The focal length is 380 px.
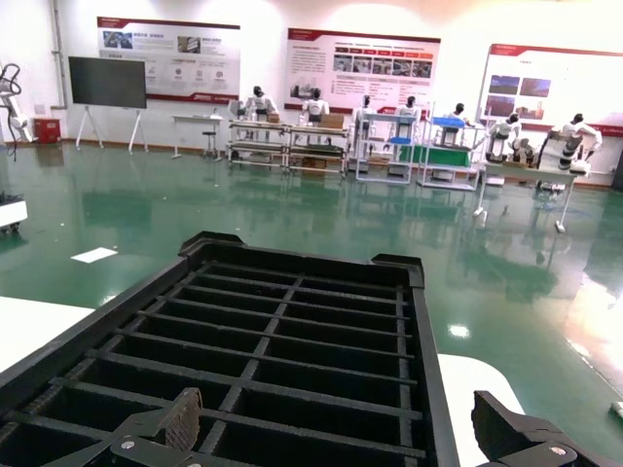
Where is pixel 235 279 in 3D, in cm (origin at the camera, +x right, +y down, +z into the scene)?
(-10.6, 5.9, 51.8)

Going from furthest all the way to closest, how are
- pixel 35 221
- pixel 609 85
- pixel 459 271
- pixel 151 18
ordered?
pixel 151 18
pixel 609 85
pixel 35 221
pixel 459 271

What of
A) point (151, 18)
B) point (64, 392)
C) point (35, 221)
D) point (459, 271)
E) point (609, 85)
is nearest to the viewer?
point (64, 392)

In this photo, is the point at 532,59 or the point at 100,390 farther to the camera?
the point at 532,59

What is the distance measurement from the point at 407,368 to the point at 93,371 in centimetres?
29.0

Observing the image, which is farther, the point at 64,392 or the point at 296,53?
the point at 296,53

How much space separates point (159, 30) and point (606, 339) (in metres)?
7.763

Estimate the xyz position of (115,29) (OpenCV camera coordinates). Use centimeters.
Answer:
(-361.5, -376.7, 687.9)

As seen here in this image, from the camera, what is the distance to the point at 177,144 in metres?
7.267

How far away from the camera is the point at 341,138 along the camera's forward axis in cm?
668.2

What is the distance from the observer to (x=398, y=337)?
1.348 feet

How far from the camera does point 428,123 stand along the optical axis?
6.315 meters

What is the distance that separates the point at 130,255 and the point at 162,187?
2537mm

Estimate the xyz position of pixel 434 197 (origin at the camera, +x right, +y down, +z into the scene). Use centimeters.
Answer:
(191.3, -61.6, 602.3)

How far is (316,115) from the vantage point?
6535 mm

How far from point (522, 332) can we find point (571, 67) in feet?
19.233

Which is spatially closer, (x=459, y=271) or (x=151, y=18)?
(x=459, y=271)

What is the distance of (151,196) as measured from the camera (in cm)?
455.8

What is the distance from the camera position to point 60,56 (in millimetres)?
6960

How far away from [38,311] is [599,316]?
9.654 feet

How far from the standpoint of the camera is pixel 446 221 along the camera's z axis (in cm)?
455.8

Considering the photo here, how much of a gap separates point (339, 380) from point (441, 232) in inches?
157.56

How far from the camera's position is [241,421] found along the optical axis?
0.909 ft
